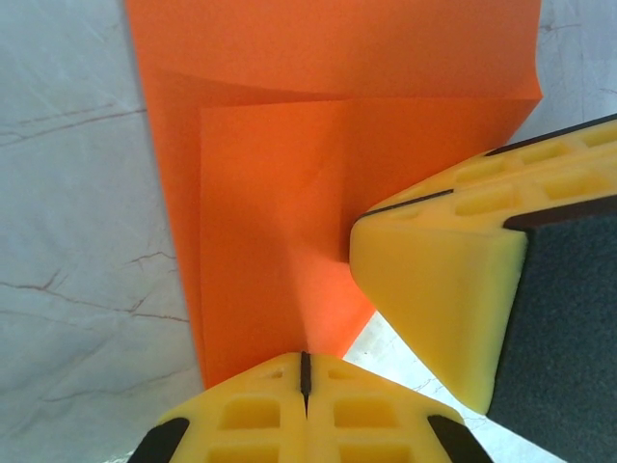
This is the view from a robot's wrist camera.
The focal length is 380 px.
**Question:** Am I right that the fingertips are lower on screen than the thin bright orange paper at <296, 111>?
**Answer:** yes

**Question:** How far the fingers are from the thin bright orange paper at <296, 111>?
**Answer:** 62 mm

